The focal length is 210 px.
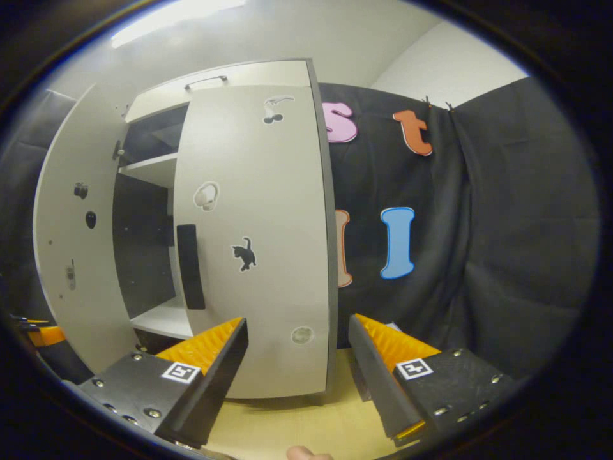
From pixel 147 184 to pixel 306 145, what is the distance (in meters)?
0.516

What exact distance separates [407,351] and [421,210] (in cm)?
80.2

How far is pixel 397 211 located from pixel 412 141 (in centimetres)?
36.5

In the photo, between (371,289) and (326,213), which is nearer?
(326,213)

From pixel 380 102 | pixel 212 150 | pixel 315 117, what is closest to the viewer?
pixel 212 150

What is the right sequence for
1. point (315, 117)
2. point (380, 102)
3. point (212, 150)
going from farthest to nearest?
point (380, 102), point (315, 117), point (212, 150)

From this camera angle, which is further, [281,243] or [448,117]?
[448,117]

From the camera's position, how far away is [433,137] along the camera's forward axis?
727 mm

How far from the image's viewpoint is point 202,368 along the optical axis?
0.069 metres

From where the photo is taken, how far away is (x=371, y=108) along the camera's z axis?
0.691 m

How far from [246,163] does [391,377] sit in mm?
349

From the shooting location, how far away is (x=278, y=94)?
32.0cm

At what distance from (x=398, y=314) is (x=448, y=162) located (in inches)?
32.25

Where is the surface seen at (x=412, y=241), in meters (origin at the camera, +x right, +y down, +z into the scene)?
(0.434, 0.052, 0.759)

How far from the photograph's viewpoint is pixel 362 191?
2.339 feet

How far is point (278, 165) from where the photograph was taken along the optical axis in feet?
1.068

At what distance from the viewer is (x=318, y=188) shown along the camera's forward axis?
34.2 centimetres

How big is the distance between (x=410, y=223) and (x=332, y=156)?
0.422 meters

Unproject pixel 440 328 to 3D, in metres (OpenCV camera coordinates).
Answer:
(0.745, 0.600, 0.819)

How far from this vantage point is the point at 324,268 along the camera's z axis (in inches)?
13.61

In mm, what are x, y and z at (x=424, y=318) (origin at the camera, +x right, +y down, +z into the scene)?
(590, 485, 798)

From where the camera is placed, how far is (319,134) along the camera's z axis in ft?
1.116

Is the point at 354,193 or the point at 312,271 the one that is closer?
the point at 312,271
